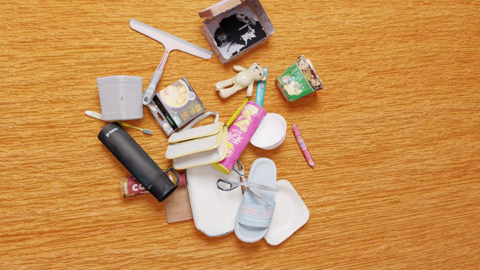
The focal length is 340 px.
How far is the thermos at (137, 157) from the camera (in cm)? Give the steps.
Edge pixels: (103, 127), (169, 195)
True size across the line of sight ~ 25.3 cm
Size in the image = sqrt((169 - 103)**2 + (195 - 127)**2) = 95 px
Distance from the camera = focal length * true size / size in the image = 340 * 25.3 / 95 = 90.5 cm
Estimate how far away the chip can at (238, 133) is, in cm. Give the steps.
Edge pixels: (257, 103), (216, 169)
True size across the line of sight ~ 21.8 cm
Size in the image = sqrt((257 - 216)**2 + (169 - 103)**2) = 78 px
Distance from the camera = focal length * true size / size in the image = 340 * 21.8 / 78 = 95.0 cm
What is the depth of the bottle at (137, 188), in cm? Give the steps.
Edge pixels: (120, 188), (185, 178)
True size across the line of sight ~ 18.6 cm
Size in the image = sqrt((185 - 120)**2 + (188 - 178)**2) = 66 px
Distance from the camera = focal length * true size / size in the image = 340 * 18.6 / 66 = 95.8 cm
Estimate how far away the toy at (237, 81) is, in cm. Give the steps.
Edge pixels: (214, 86), (267, 76)
True size across the line of sight ~ 15.5 cm
Size in the image = sqrt((267 - 214)**2 + (86 - 76)**2) = 54 px
Distance from the camera = focal length * true size / size in the image = 340 * 15.5 / 54 = 97.6 cm
